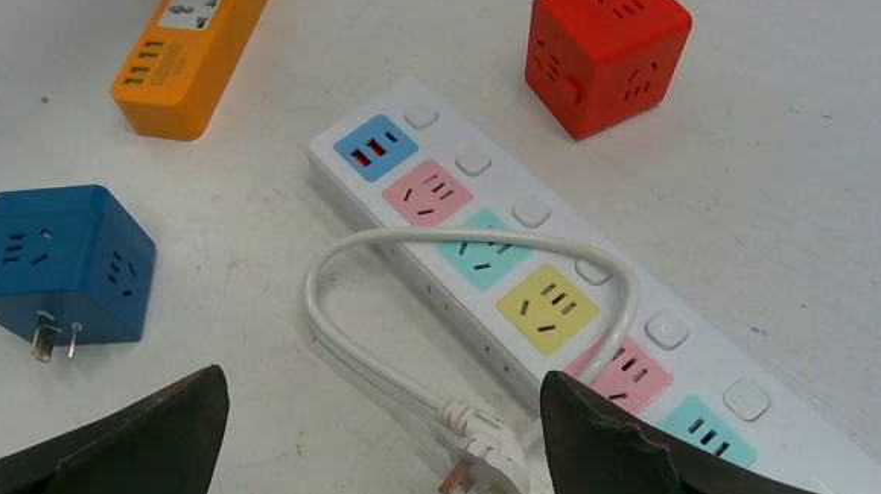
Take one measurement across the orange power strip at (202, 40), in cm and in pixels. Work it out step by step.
Actual size ≈ 5.7 cm
Endpoints: (153, 15), (238, 58)
Apparent size = √((238 − 153)² + (58 − 15)²) = 95 px
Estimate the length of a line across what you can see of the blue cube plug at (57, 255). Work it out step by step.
Actual size ≈ 7.9 cm
Endpoints: (57, 189), (57, 345)
Apparent size = 345 − 189 = 156 px
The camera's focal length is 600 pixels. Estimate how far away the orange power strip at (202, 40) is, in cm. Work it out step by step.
Depth = focal length × actual size / apparent size = 600 × 5.7 / 95 = 36.0 cm
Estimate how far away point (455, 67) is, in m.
0.375
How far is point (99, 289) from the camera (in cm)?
27.6
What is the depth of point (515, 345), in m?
0.261
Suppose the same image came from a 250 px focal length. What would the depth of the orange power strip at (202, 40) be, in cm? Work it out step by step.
Depth = focal length × actual size / apparent size = 250 × 5.7 / 95 = 15.0 cm
